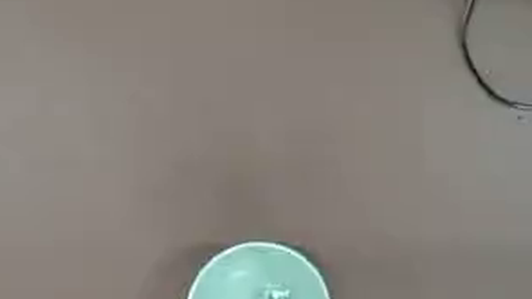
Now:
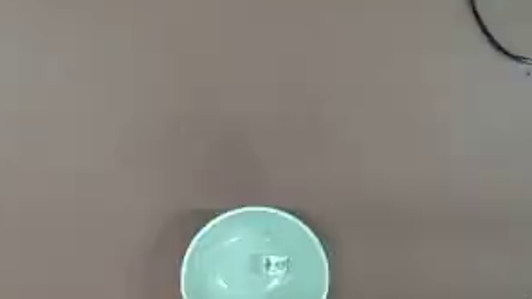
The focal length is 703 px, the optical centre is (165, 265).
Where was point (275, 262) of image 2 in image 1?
[277, 296]
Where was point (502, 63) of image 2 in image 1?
[494, 108]
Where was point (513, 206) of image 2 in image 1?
[507, 244]
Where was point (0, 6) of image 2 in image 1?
[16, 49]
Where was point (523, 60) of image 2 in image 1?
[515, 105]
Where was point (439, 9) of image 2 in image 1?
[434, 57]
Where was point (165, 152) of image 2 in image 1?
[171, 189]
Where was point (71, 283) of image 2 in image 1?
out of view
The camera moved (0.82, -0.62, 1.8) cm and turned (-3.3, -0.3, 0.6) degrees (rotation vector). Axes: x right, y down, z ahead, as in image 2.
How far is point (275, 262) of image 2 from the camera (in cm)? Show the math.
In image 1: (277, 296)
Lens distortion: small
With the camera's turn undone = (277, 296) rotated by (3.3, 0.3, -0.6) degrees = (281, 254)
Shift in y = 254 − 262 = -8 px, too small to triangulate
Depth ≈ 60.7 cm
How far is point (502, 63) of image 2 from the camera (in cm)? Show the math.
In image 1: (494, 108)
Lens distortion: small
With the camera's turn undone = (494, 108) rotated by (3.3, 0.3, -0.6) degrees = (502, 61)
Shift in y = 61 − 63 = -2 px, too small to triangulate
Depth ≈ 58.9 cm
